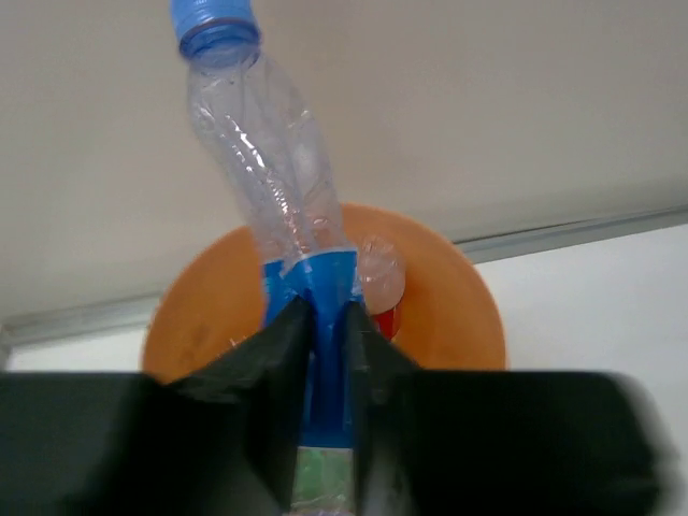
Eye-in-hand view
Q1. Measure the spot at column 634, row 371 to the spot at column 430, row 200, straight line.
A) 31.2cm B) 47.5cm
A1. A) 31.2cm

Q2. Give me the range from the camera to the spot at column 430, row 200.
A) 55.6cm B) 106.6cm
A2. A) 55.6cm

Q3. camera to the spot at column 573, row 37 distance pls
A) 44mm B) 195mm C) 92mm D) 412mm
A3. D) 412mm

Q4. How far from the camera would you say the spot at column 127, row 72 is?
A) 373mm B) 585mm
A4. A) 373mm

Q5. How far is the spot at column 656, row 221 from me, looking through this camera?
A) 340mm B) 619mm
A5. B) 619mm

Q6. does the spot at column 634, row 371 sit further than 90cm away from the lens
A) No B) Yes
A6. A) No

